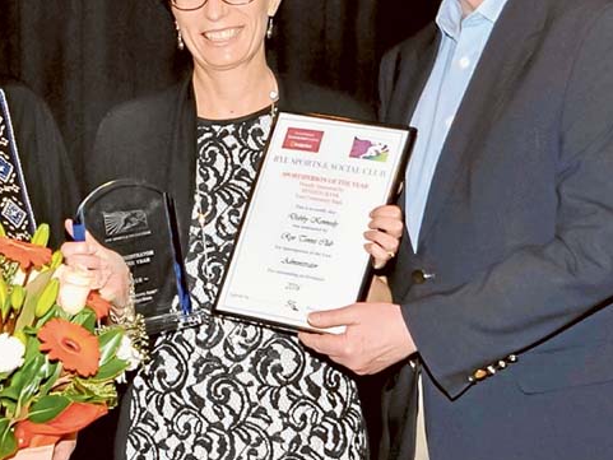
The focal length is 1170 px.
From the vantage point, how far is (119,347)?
2045 millimetres

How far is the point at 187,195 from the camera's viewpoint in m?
2.60

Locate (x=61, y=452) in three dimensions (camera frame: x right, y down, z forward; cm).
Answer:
(-48, 44, 230)

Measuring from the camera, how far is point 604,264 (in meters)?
2.19

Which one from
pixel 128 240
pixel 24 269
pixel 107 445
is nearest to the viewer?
pixel 24 269

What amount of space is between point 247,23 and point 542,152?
741mm

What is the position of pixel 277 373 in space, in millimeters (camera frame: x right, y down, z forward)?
(-64, 309, 2545)

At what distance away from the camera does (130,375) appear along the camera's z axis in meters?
2.61

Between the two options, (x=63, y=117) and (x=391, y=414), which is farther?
(x=63, y=117)

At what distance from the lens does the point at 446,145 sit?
232 cm

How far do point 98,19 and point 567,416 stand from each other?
1866 mm

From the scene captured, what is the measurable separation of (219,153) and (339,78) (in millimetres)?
1023

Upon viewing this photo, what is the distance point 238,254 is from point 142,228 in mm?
209

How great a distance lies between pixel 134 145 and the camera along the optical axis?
8.74 ft

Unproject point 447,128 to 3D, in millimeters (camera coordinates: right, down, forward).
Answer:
(289, -210, 2436)

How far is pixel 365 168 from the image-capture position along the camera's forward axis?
2368 mm

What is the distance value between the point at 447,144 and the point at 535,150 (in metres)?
0.17

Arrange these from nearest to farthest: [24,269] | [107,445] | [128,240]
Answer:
[24,269], [128,240], [107,445]

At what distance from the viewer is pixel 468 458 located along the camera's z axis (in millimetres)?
2362

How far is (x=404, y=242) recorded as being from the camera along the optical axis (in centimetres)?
246

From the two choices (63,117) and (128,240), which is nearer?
(128,240)

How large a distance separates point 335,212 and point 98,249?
48cm

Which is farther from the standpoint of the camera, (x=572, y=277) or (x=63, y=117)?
(x=63, y=117)
